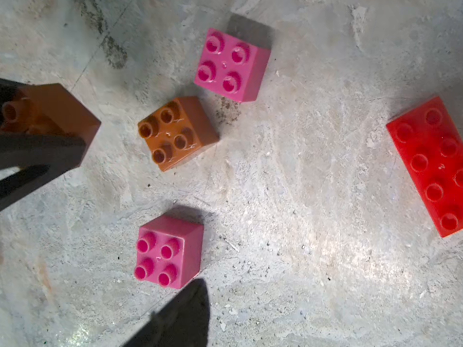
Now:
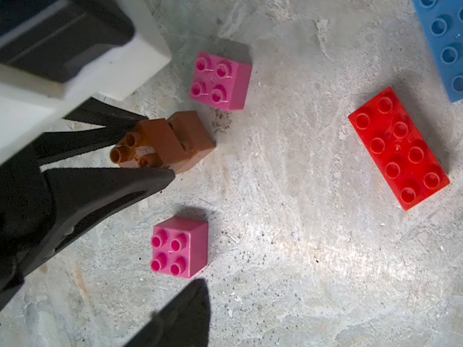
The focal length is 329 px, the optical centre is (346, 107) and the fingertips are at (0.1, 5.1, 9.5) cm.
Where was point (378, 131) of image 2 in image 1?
[421, 147]
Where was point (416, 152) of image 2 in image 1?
out of view
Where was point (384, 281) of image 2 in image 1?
[403, 306]
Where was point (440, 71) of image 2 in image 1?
out of view
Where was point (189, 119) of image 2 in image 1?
[189, 106]
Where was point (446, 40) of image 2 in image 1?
out of view
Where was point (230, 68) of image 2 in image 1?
[247, 53]
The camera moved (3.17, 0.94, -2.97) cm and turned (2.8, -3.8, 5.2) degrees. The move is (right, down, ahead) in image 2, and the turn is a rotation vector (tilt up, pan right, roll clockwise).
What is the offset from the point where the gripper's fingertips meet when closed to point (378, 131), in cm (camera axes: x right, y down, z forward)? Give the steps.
Match in image 1: (421, 147)
Lens distortion: small
Without the rotation = (421, 147) rotated by (-2.8, 3.8, -5.2) degrees = (449, 156)
Disparity in x = 449 - 378 = 71 px
Pixels from centre = 449 - 346 = 103 px
Depth = (focal length × move right - pixels from centre × move ahead) / disparity = (329 × 3.17 - 103 × (-2.97)) / 71 = (1042.93 - (-305.91)) / 71 = 1348.84 / 71 = 19.0 cm
Right of the camera = (x - centre x) × depth / focal length = (378 - 346) × 19.0 / 329 = 1.8 cm
Down from the camera = (y - centre y) × depth / focal length = (131 - 107) × 19.0 / 329 = 1.4 cm
From the fingertips = (right, down, depth) - fingertips = (1.8, 1.4, 19.0) - (0.1, 5.1, 9.5) = (1.7, -3.7, 9.5) cm
Between the fingers? no
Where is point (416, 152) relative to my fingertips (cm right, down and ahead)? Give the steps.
Match in image 1: out of view, so can't triangulate
Estimated depth ≈ 18.9 cm
Right of the camera ≈ 4.0 cm
Down from the camera ≈ 2.4 cm
From the fingertips = (right, down, depth) - fingertips = (4.0, 2.4, 18.9) - (0.1, 5.1, 9.5) = (3.9, -2.7, 9.4) cm
Between the fingers? no
